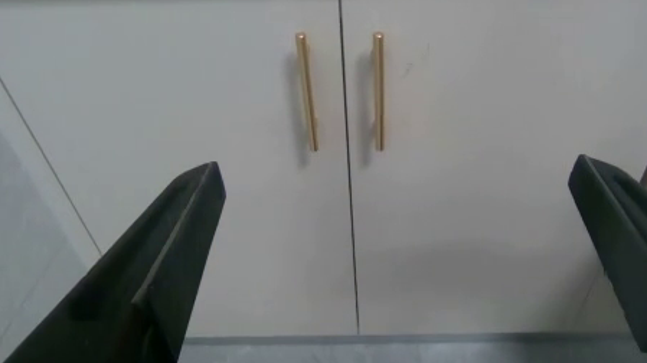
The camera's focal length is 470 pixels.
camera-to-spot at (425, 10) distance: 47.8 centimetres
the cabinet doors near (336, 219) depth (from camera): 67.6 centimetres
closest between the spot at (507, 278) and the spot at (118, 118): the spot at (118, 118)
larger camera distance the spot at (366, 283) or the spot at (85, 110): the spot at (366, 283)
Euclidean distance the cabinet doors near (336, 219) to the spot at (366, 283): 15.2 centimetres
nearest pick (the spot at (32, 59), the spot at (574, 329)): the spot at (32, 59)
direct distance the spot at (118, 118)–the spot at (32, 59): 10.5 centimetres
